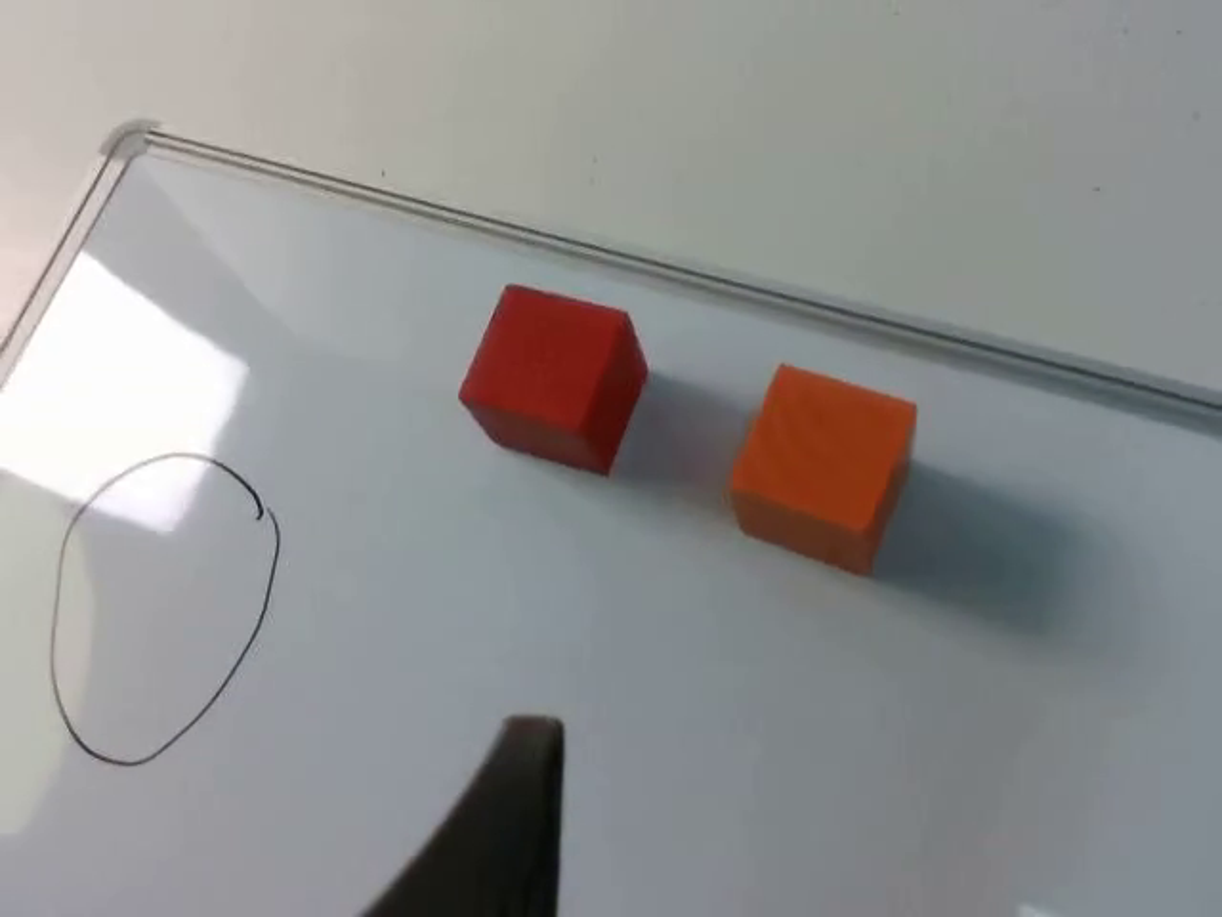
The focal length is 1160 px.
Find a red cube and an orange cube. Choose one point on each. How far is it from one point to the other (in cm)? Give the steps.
Red cube: pixel (558, 371), depth ≈ 41.4 cm
Orange cube: pixel (821, 469), depth ≈ 38.0 cm
Difference across the image ≈ 9.5 cm
Depth difference = 41.4 - 38.0 = 3.4 cm
Total distance = sqrt(difference across the image^2 + depth difference^2) = sqrt(9.5^2 + 3.4^2) = 10.1 cm
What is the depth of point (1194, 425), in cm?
41.5
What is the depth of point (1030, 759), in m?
0.39
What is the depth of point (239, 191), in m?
0.54
